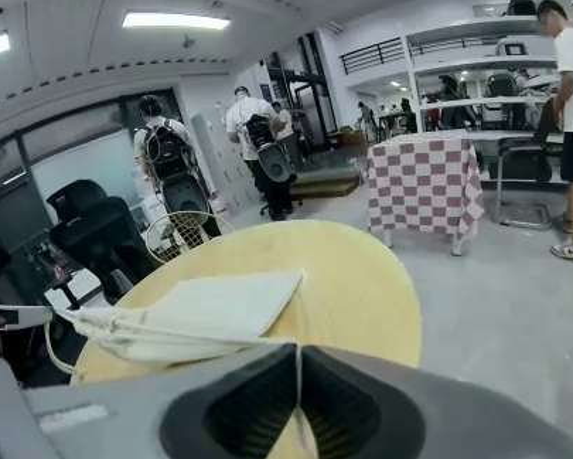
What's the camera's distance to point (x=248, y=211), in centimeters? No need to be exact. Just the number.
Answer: 380
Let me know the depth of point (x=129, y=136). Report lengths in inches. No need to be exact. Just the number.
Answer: 121
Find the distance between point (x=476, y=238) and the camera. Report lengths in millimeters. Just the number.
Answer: 1330
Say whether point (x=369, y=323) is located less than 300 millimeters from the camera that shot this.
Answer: Yes.
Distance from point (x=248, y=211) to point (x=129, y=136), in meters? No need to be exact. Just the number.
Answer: 2.49
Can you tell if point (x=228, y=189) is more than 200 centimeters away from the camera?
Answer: Yes.
